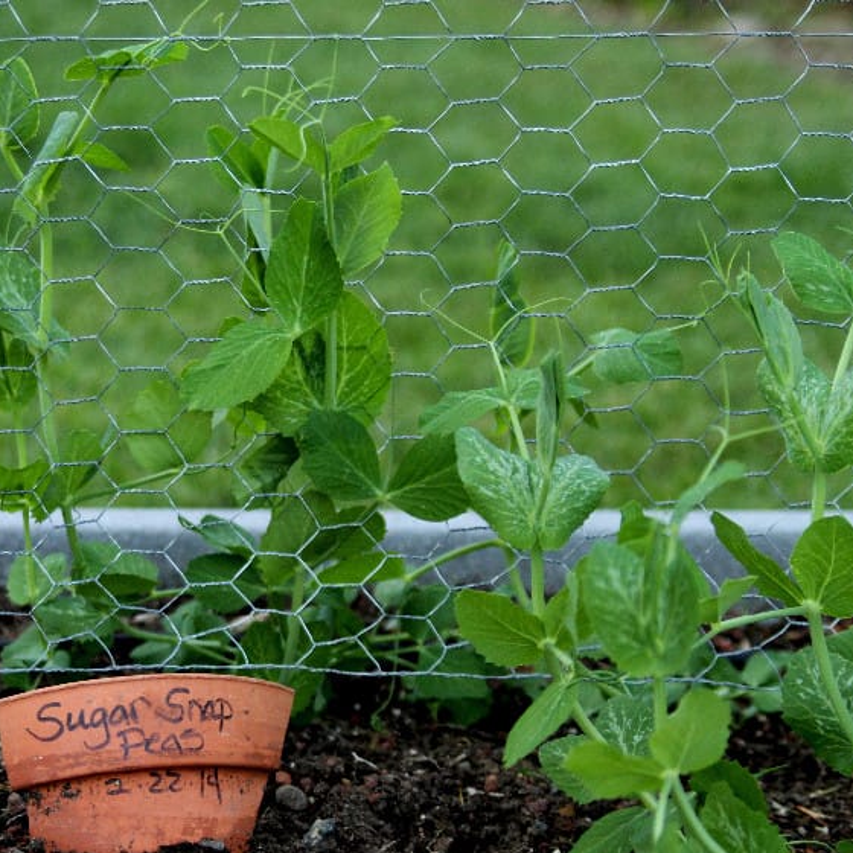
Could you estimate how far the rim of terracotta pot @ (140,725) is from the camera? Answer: ~0.853 meters.
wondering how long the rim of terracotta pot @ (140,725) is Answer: ~0.101 meters.
